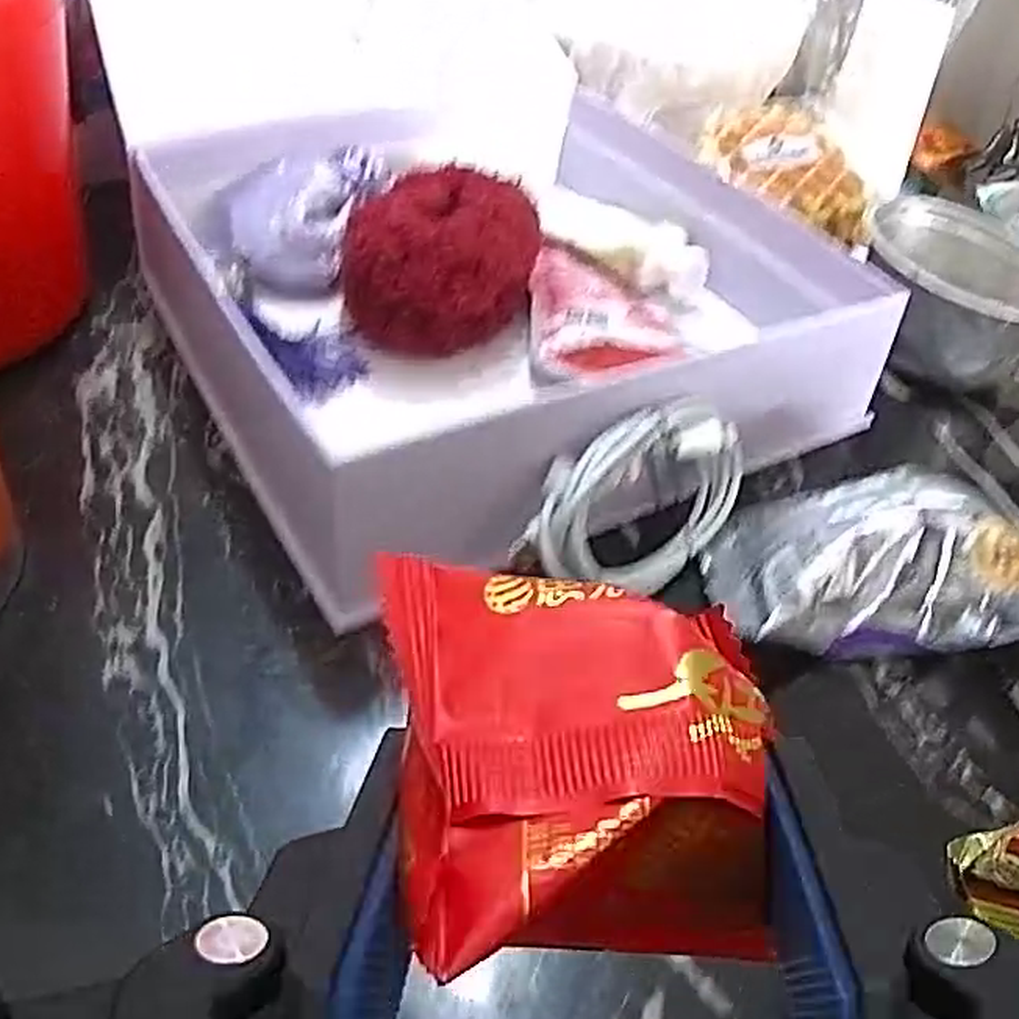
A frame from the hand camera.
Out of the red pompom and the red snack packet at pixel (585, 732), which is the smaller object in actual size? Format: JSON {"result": "red snack packet"}
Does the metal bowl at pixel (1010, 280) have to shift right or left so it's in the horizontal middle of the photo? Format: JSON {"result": "left"}
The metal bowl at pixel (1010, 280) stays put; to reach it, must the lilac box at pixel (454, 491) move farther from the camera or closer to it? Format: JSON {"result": "farther"}
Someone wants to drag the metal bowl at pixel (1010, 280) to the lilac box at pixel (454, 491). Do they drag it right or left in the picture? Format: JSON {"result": "left"}
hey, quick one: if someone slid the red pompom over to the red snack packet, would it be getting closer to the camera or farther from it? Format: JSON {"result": "closer"}
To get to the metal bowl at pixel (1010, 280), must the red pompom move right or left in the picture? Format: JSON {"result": "right"}
